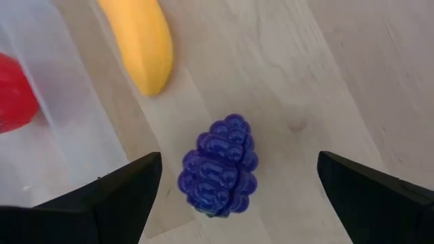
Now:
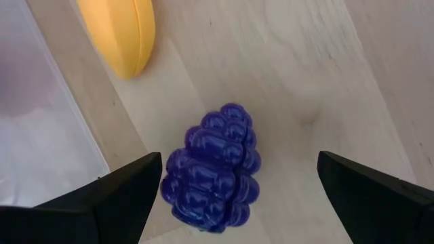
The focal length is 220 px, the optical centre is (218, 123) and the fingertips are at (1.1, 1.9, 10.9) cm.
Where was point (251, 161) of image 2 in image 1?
[249, 159]
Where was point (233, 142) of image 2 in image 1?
[235, 143]
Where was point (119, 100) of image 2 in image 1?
[141, 113]
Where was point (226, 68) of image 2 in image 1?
[229, 86]
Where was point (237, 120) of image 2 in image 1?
[238, 127]
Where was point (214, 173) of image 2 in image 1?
[220, 167]
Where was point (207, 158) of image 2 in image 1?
[214, 156]
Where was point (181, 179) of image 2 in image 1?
[194, 173]
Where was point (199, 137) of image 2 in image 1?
[208, 140]
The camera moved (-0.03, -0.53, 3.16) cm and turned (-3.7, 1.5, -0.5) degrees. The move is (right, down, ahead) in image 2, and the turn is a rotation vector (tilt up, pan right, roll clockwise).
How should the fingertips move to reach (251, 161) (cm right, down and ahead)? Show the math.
In image 1: (249, 159)
Lens distortion: small
With the camera's turn undone = (249, 159) rotated by (3.7, -1.5, 0.5) degrees = (243, 145)
Shift in y = 145 − 161 = -16 px
Pixels from centre = 145 − 123 = 22 px
Depth = (focal length × move down − pixels from centre × move ahead) / shift = (220 × (-0.53) − 22 × 3.16) / (-16) = (-116.6 − 69.52) / (-16) = -186.12 / (-16) = 11.6 cm
Right of the camera = (x − centre x) × depth / focal length = (251 − 218) × 11.6 / 220 = 1.7 cm
Down from the camera = (y − centre y) × depth / focal length = (161 − 123) × 11.6 / 220 = 2.0 cm
Offset = (right, down, depth) − fingertips = (1.7, 2.0, 11.6) − (1.1, 1.9, 10.9) = (0.6, 0.1, 0.7) cm
Would closing now pinch that exact spot? maybe
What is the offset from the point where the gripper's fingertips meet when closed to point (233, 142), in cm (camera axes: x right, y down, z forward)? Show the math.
In image 1: (235, 143)
Lens distortion: small
With the camera's turn undone = (235, 143) rotated by (3.7, -1.5, 0.5) degrees = (229, 129)
Shift in y = 129 − 142 = -13 px
Pixels from centre = 129 − 123 = 6 px
Depth = (focal length × move down − pixels from centre × move ahead) / shift = (220 × (-0.53) − 6 × 3.16) / (-13) = (-116.6 − 18.96) / (-13) = -135.56 / (-13) = 10.4 cm
Right of the camera = (x − centre x) × depth / focal length = (233 − 218) × 10.4 / 220 = 0.7 cm
Down from the camera = (y − centre y) × depth / focal length = (142 − 123) × 10.4 / 220 = 0.9 cm
Offset = (right, down, depth) − fingertips = (0.7, 0.9, 10.4) − (1.1, 1.9, 10.9) = (-0.4, -1.0, -0.5) cm
Would closing now pinch that exact spot? maybe
